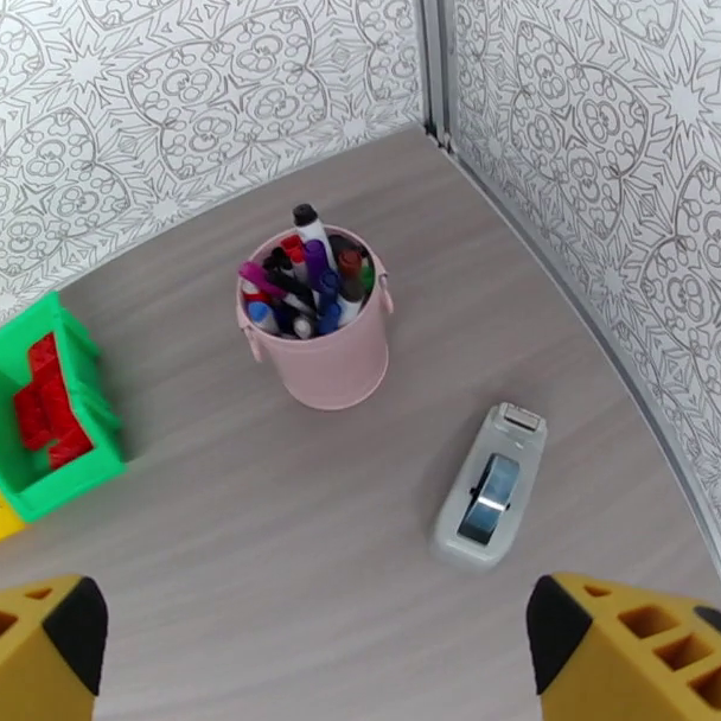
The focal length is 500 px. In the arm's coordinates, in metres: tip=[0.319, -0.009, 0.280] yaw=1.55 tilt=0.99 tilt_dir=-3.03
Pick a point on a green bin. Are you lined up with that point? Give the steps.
Green bin: at (20, 471)
Where the gripper would land if lowered straight down: (408, 613)
Gap right in the picture ≈ -0.335 m
Gap up in the picture ≈ 0.105 m
Picture right, in the arm's axes = (cos(yaw), sin(yaw)) = (cos(1.55), sin(1.55)) = (0.021, 1.000)
Picture up, in the arm's axes = (-sin(yaw), cos(yaw)) = (-1.000, 0.021)
Move = gap right × picture right + gap up × picture up = -0.335 × (0.021, 1.000) + 0.105 × (-1.000, 0.021) = (-0.112, -0.333) m
New position = tip + move = (0.319, -0.009) + (-0.112, -0.333) = (0.207, -0.342) m
Length of the move = √((-0.112)² + (-0.333)²) = 0.351 m
Lined up (within 0.02 m)? 0.351 ≥ 0.02, so no
